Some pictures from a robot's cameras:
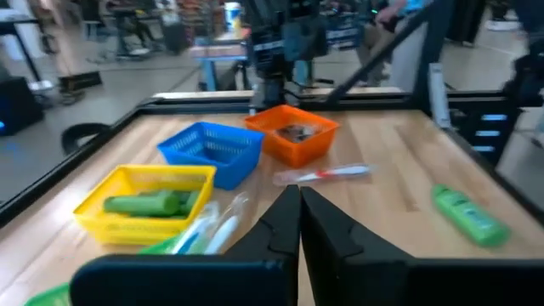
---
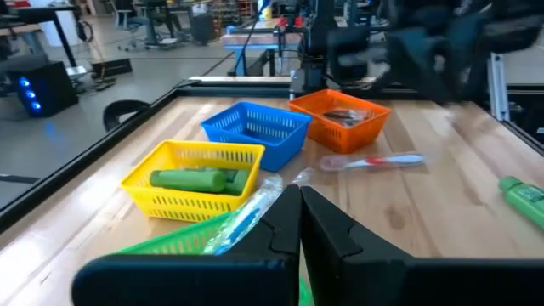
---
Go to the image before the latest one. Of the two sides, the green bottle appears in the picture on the right.
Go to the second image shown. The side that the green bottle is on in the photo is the right.
